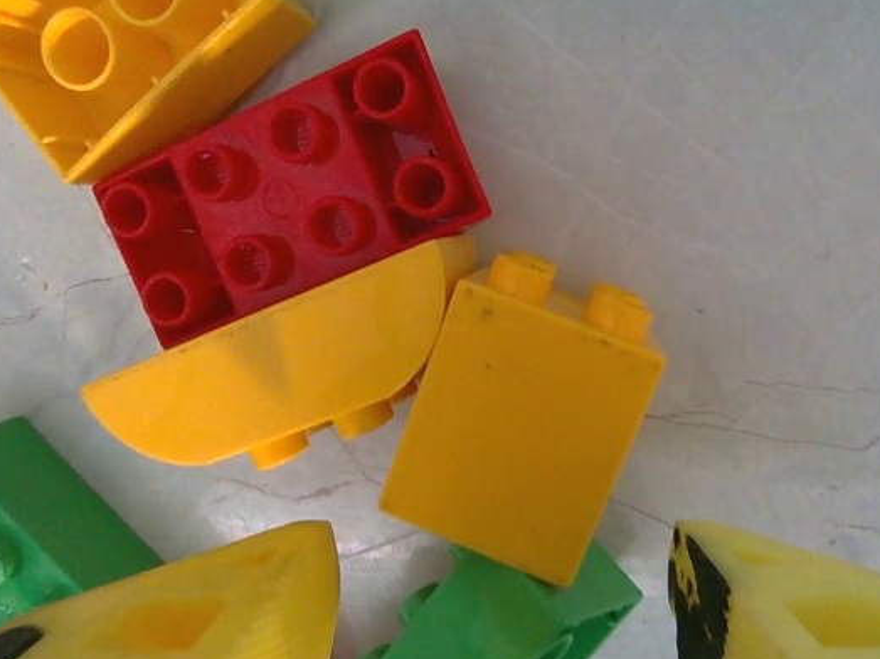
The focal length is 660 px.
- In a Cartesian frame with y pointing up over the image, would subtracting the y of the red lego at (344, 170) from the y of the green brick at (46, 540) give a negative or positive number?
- Negative
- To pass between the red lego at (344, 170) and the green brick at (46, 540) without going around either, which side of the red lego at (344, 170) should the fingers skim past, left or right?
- Left
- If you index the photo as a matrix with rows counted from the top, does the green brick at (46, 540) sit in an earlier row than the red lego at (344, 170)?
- No
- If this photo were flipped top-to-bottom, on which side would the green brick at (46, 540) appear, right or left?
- Left
